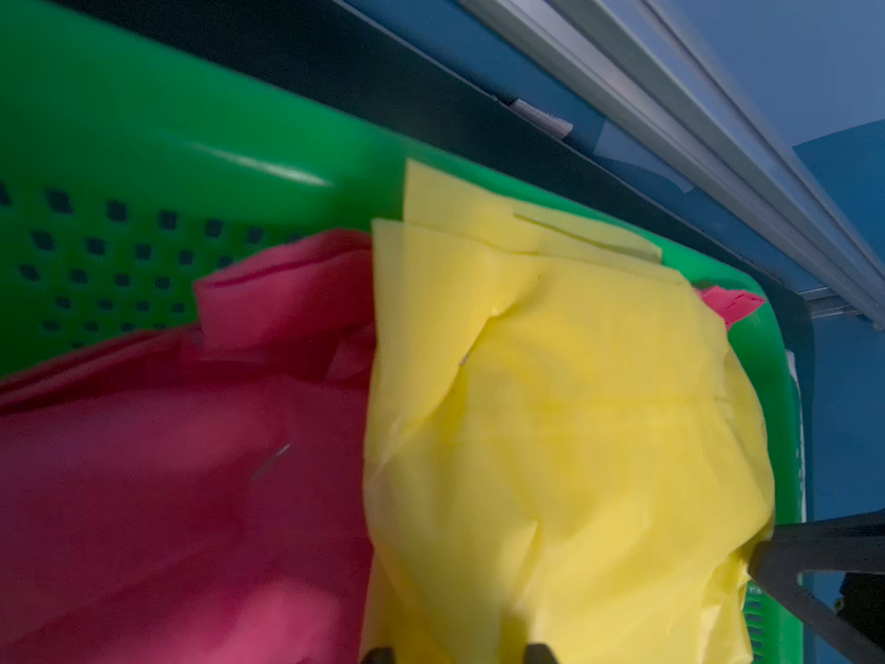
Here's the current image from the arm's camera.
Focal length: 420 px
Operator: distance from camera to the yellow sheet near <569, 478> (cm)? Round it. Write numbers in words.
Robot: nine centimetres
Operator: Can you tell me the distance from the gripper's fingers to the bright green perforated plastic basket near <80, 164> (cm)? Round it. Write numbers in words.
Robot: twelve centimetres
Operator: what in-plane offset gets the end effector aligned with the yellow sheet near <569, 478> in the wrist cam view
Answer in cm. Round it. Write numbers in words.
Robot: two centimetres right and three centimetres up
